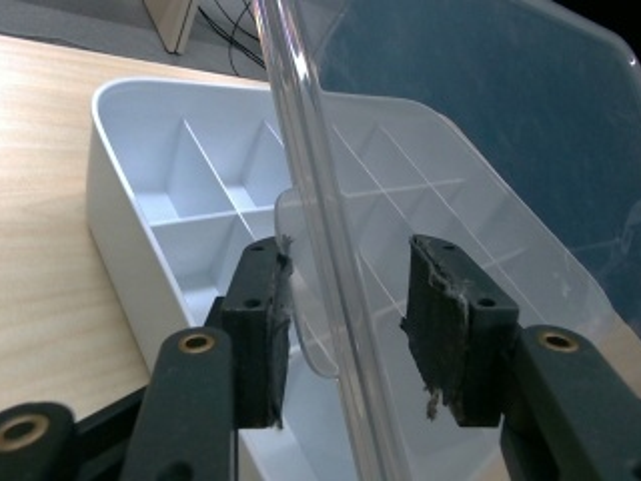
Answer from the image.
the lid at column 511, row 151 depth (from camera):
8.7 inches
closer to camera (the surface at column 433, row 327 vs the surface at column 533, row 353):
the surface at column 533, row 353
